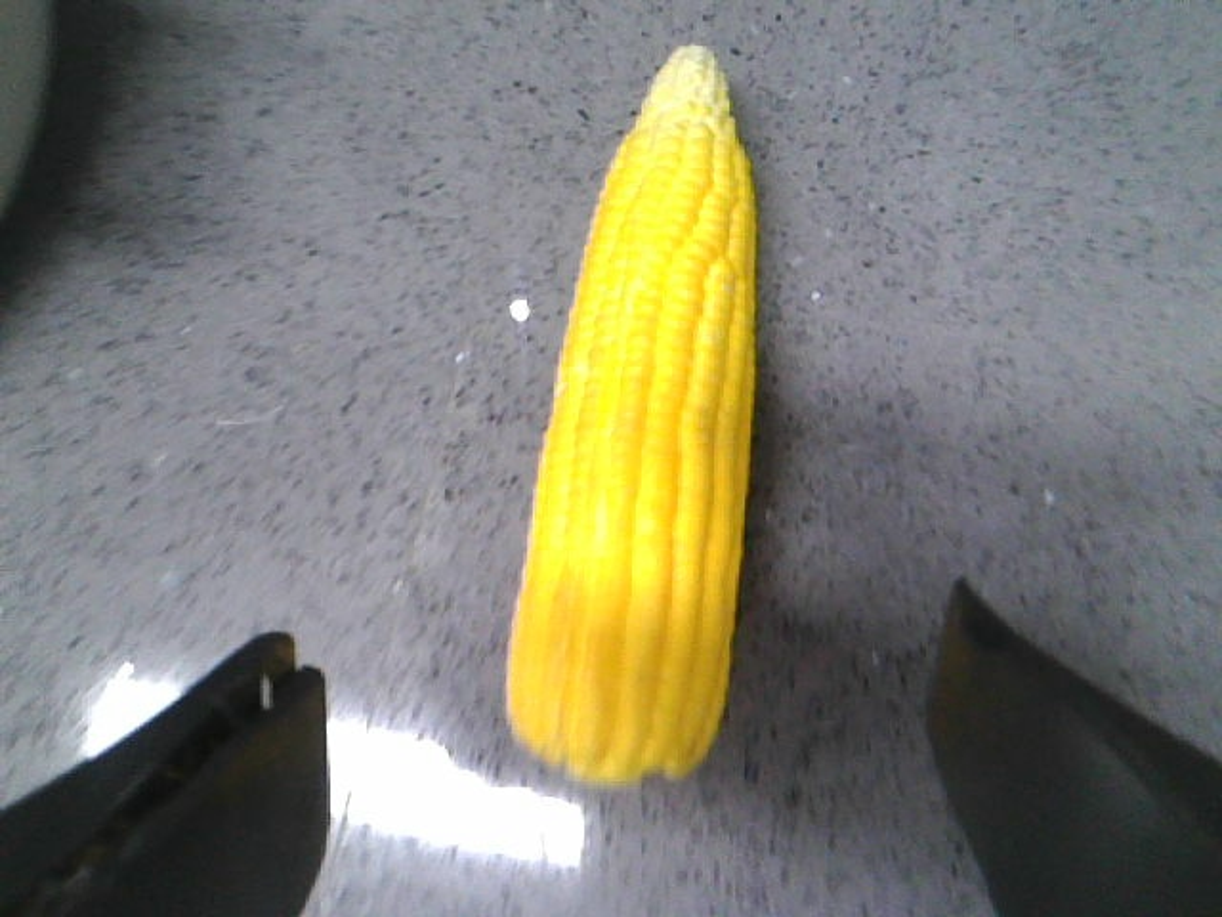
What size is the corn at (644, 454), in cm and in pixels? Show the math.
Physical size ≈ 18.9 cm
Opposite edges: (603, 783), (695, 47)
Size in the image = √((695 - 603)² + (783 - 47)²) = 742 px
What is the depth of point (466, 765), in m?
0.24
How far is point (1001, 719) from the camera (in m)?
0.10
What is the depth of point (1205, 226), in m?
0.27
